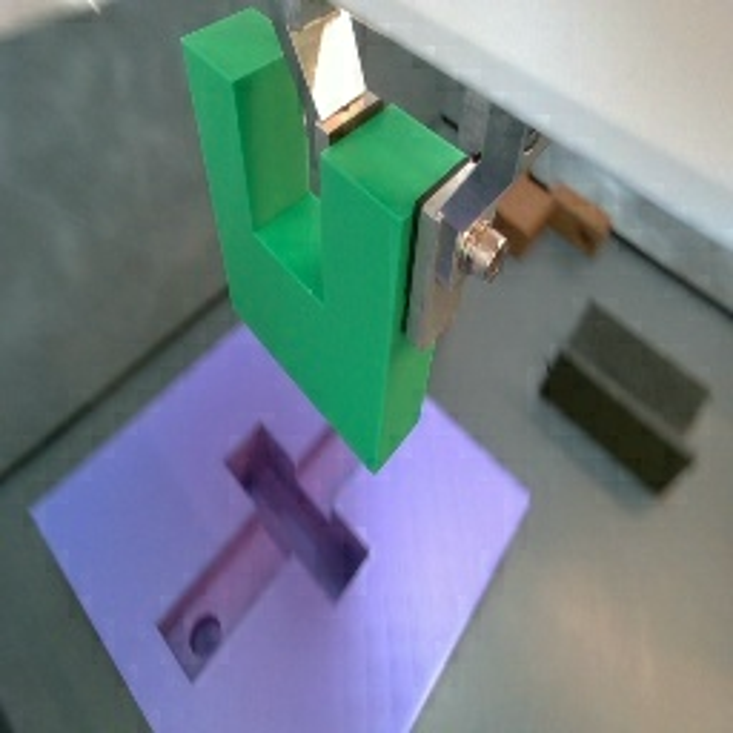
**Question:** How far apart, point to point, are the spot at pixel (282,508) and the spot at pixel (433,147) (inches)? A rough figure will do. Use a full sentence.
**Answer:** The vector from the spot at pixel (282,508) to the spot at pixel (433,147) has a length of 10 inches.

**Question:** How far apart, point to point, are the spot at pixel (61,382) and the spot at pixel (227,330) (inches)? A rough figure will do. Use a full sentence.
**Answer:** The vector from the spot at pixel (61,382) to the spot at pixel (227,330) has a length of 5 inches.

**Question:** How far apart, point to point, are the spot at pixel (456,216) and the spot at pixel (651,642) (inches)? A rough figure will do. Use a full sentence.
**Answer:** The vector from the spot at pixel (456,216) to the spot at pixel (651,642) has a length of 13 inches.

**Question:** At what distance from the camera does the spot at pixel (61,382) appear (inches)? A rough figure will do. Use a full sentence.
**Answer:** From the viewpoint of this photo, the spot at pixel (61,382) is 14 inches away.

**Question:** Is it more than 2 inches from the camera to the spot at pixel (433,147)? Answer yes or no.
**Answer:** Yes.

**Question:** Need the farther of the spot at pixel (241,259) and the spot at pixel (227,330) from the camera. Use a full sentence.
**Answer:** Between the spot at pixel (227,330) and the spot at pixel (241,259), the one that lies farther from the camera is the spot at pixel (227,330).

